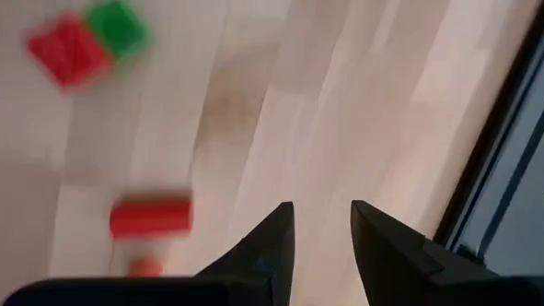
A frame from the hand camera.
Right or left: which way to slide the gripper toward the red hollow-bottomed block at pixel column 151, row 219? Answer: left
Tell me how much farther the gripper must advance to line up with the red hollow-bottomed block at pixel column 151, row 219. Report lengths in centimeters. Just the number. Answer: 11.4
In the gripper's camera frame: up or down to point at the red hollow-bottomed block at pixel column 151, row 219? Answer: down
